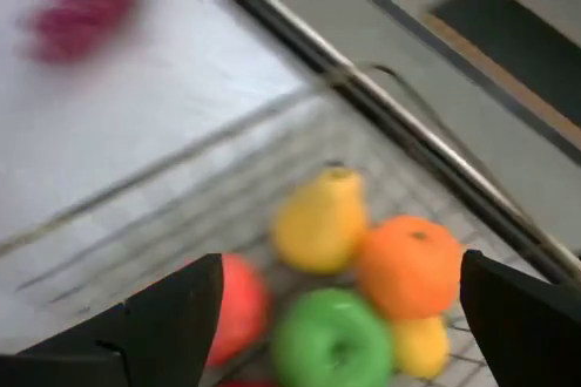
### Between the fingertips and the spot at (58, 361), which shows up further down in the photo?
The spot at (58, 361) is further down in the photo.

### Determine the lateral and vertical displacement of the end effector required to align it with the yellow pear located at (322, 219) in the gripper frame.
It's 0.5 centimetres to the left and 4.2 centimetres down.

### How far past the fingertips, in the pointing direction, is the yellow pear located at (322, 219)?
Roughly 14.5 centimetres.

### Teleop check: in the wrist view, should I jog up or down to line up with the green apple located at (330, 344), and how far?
It's 10.3 centimetres down.

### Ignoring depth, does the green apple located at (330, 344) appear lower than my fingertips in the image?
Yes.

